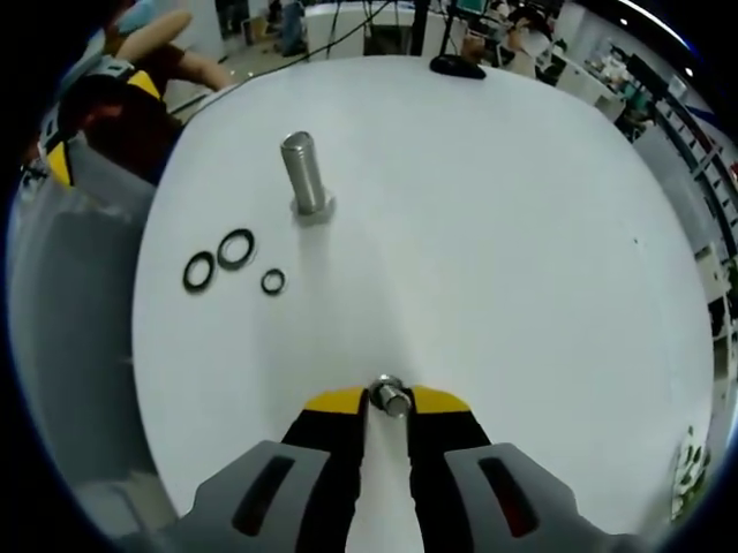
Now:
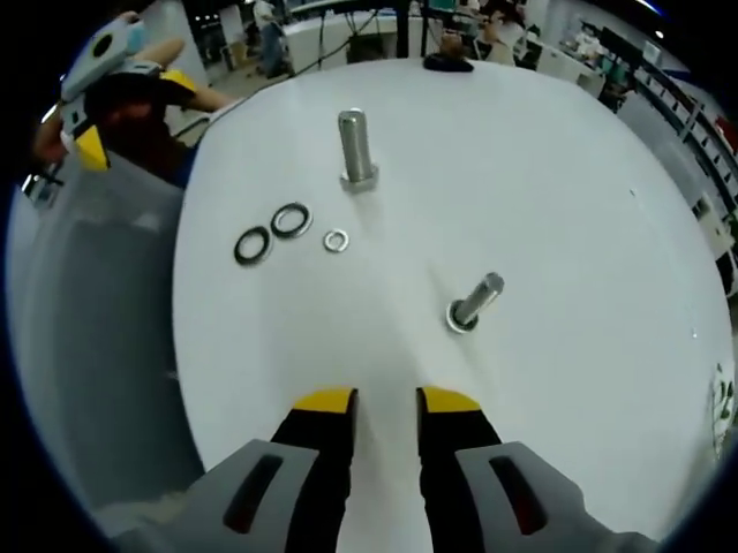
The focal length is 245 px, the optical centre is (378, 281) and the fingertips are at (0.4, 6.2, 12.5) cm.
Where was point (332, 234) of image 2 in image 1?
[272, 274]
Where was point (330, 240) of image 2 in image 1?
[268, 280]
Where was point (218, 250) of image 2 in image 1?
[171, 269]
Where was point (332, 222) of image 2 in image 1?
[275, 259]
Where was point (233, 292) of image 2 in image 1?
[180, 318]
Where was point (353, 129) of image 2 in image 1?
[299, 159]
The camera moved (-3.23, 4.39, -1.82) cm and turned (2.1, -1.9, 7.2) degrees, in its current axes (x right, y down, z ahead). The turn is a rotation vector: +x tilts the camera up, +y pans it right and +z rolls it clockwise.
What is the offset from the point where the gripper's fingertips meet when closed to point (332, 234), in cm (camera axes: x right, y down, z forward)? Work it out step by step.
Same point in image 1: (272, 274)
Lens distortion: small
Corrected for the turn = (272, 274) rotated by (-2.1, 1.9, -7.2) degrees = (282, 296)
Parallax in y = 296 - 234 = 62 px
Pixels from centre = 296 - 281 = 15 px
Depth = (focal length · move down - pixels from centre · move ahead) / parallax = (245 · 4.39 - 15 · (-1.82)) / 62 = (1075.55 - (-27.3)) / 62 = 1102.85 / 62 = 17.8 cm
Right of the camera = (x - centre x) · depth / focal length = (332 - 378) · 17.8 / 245 = -3.3 cm
Down from the camera = (y - centre y) · depth / focal length = (234 - 281) · 17.8 / 245 = -3.4 cm
Offset = (right, down, depth) - fingertips = (-3.3, -3.4, 17.8) - (0.4, 6.2, 12.5) = (-3.7, -9.6, 5.3) cm
Would closing now pinch that exact spot? no
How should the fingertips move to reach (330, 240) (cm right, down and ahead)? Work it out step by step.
Same point in image 1: (268, 280)
Lens distortion: small
Corrected for the turn = (268, 280) rotated by (-2.1, 1.9, -7.2) degrees = (279, 302)
Parallax in y = 302 - 240 = 62 px
Pixels from centre = 302 - 281 = 21 px
Depth = (focal length · move down - pixels from centre · move ahead) / parallax = (245 · 4.39 - 21 · (-1.82)) / 62 = (1075.55 - (-38.22)) / 62 = 1113.77 / 62 = 18.0 cm
Right of the camera ≈ -3.6 cm
Down from the camera ≈ -3.2 cm
Offset = (right, down, depth) - fingertips = (-3.6, -3.2, 18.0) - (0.4, 6.2, 12.5) = (-4.0, -9.4, 5.5) cm
Would closing now pinch that exact spot? no
